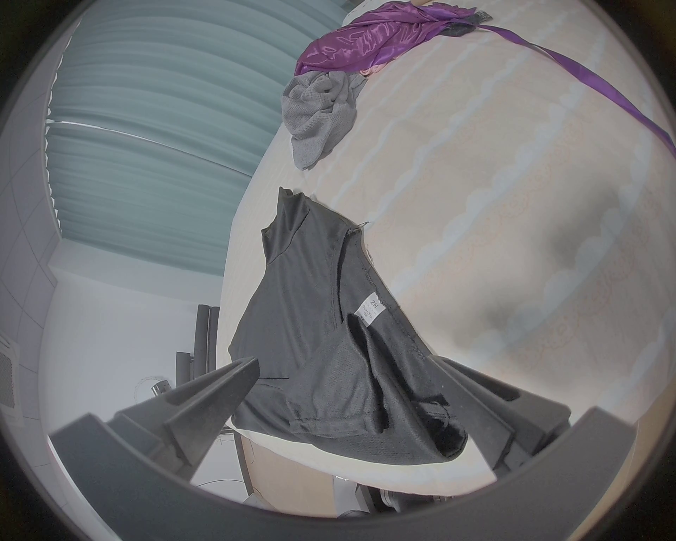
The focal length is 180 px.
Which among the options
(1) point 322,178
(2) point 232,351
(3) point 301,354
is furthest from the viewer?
(2) point 232,351

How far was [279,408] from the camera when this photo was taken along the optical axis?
0.789ft

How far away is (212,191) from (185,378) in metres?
2.00

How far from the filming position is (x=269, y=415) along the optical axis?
26.3 cm

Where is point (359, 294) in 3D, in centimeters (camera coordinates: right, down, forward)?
(2.2, 2.4, 17.7)

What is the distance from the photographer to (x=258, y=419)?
0.29 metres

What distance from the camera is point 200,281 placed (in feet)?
7.15

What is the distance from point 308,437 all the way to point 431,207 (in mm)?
277

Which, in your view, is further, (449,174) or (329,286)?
(329,286)

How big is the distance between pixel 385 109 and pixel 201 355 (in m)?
2.52

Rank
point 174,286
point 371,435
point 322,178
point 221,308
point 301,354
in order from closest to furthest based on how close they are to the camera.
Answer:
1. point 371,435
2. point 301,354
3. point 322,178
4. point 221,308
5. point 174,286

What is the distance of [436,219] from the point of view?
0.13 meters

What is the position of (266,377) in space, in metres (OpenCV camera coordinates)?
(-0.134, 0.201, 0.300)

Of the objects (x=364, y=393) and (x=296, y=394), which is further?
(x=296, y=394)

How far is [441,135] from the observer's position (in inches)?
5.29

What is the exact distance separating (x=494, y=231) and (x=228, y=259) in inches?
50.16

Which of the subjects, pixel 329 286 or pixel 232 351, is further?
pixel 232 351

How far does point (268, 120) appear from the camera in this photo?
1106 millimetres

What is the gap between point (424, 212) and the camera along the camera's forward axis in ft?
0.47

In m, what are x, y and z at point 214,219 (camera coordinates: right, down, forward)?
(-1.339, -0.551, 1.715)

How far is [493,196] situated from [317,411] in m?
0.25

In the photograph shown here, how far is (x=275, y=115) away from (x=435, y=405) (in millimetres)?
1706

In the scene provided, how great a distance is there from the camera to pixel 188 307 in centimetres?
192.5
